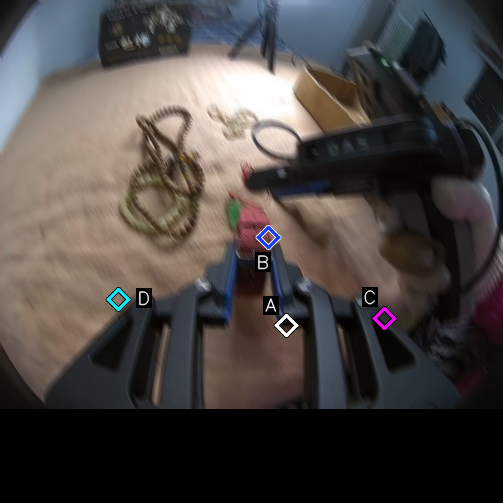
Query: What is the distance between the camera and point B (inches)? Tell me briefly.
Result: Estimated at 4.3in.
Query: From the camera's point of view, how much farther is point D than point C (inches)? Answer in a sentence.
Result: Point D is 2.4in farther back.
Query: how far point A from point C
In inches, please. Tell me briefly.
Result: Roughly 1.6in in a straight line.
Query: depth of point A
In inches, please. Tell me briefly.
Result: Depth: 2.5in.
